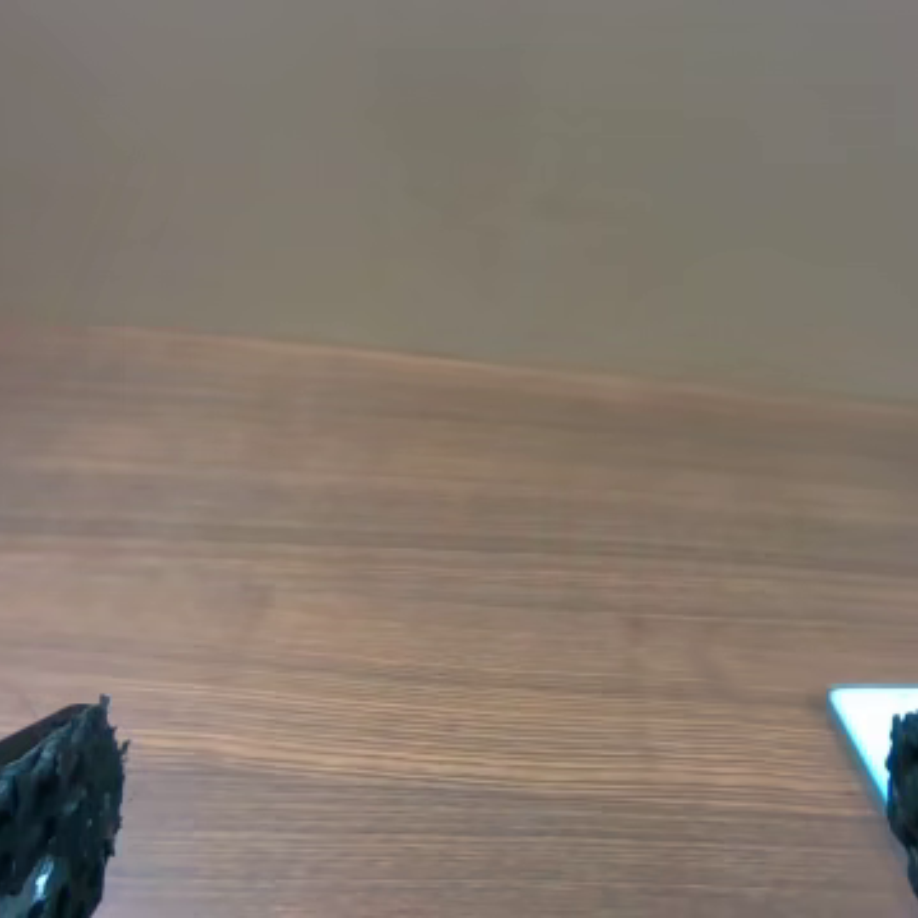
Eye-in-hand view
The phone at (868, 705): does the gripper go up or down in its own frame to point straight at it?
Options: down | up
down
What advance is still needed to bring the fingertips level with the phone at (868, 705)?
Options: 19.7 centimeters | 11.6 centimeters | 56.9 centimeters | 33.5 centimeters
19.7 centimeters
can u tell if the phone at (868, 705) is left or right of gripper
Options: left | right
right
